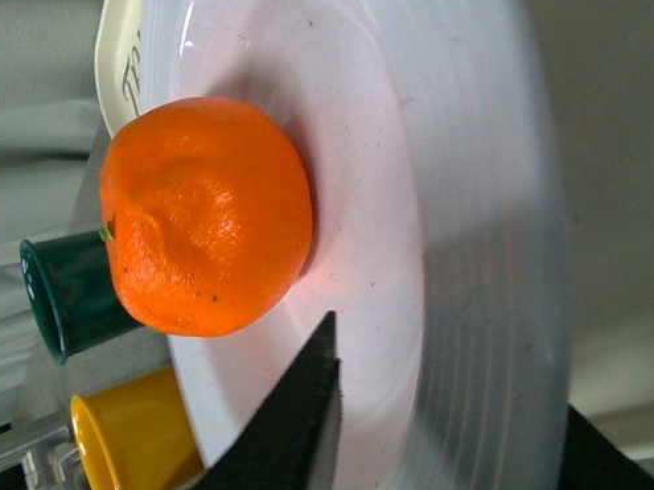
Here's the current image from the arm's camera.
If someone blew on the orange at <206, 198> from the side facing away from the middle of the photo, which way would it drift in the image, right or left?
Answer: Right
If the plate at <441, 383> were shoved to the right across the picture, would it head toward the edge or the middle?
Answer: The edge
